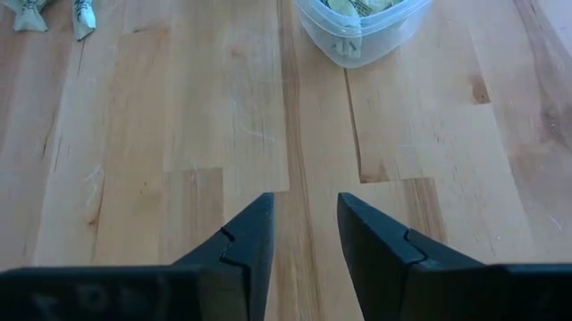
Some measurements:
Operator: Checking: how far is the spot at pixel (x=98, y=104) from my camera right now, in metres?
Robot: Its depth is about 0.223 metres.
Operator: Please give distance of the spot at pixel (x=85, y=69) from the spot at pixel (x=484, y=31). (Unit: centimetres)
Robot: approx 30.1 centimetres
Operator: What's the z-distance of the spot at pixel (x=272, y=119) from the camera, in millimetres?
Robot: Estimated at 200 millimetres.
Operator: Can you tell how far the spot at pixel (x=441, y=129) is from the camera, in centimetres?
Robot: Roughly 18.2 centimetres from the viewpoint.
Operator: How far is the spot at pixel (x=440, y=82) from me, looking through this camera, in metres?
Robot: About 0.190 metres.
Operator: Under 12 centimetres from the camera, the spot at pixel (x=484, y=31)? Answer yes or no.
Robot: No
